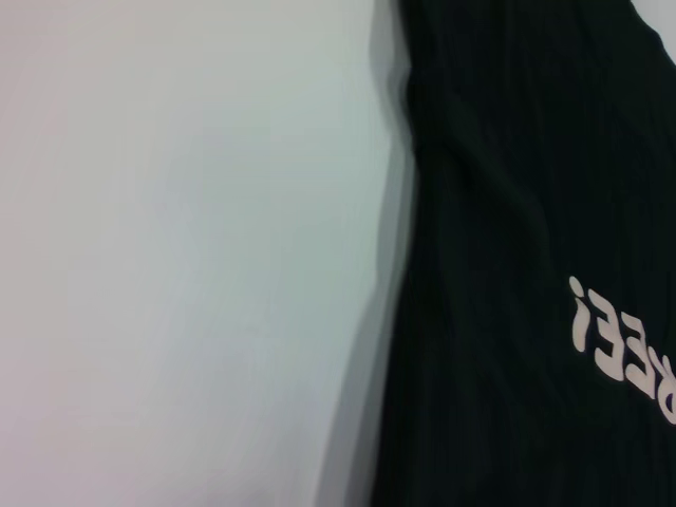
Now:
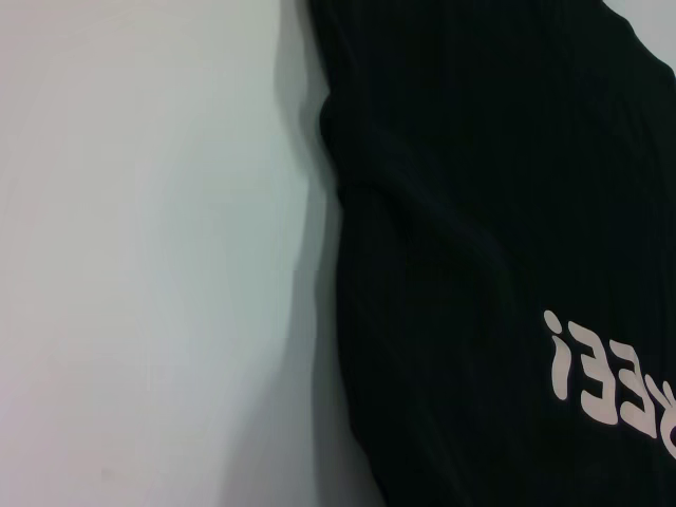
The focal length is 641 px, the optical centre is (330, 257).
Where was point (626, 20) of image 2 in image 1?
[657, 33]
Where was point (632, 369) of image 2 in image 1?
[638, 338]
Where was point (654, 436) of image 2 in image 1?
[652, 397]
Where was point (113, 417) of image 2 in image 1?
[258, 294]
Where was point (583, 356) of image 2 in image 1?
[599, 319]
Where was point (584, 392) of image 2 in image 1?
[598, 349]
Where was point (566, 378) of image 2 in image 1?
[584, 335]
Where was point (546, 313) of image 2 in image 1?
[571, 278]
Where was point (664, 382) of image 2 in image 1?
[664, 356]
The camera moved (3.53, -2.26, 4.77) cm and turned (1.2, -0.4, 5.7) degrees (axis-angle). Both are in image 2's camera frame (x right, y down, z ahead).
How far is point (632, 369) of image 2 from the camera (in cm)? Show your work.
In image 1: (638, 338)
Lens distortion: small
With the camera's turn undone = (638, 338) rotated by (-1.2, 0.4, -5.7) degrees = (652, 321)
Disparity in y = 321 - 369 = -48 px
Pixels from centre = 321 - 257 = 64 px
Depth = (focal length * move down - pixels from centre * move ahead) / disparity = (641 * (-2.26) - 64 * 4.77) / (-48) = (-1448.66 - 305.28) / (-48) = -1753.94 / (-48) = 36.5 cm
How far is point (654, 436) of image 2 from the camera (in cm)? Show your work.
In image 1: (652, 397)
Lens distortion: small
With the camera's turn undone = (652, 397) rotated by (-1.2, 0.4, -5.7) degrees = (672, 378)
Disparity in y = 378 - 436 = -58 px
Pixels from centre = 378 - 257 = 121 px
Depth = (focal length * move down - pixels from centre * move ahead) / disparity = (641 * (-2.26) - 121 * 4.77) / (-58) = (-1448.66 - 577.17) / (-58) = -2025.83 / (-58) = 34.9 cm
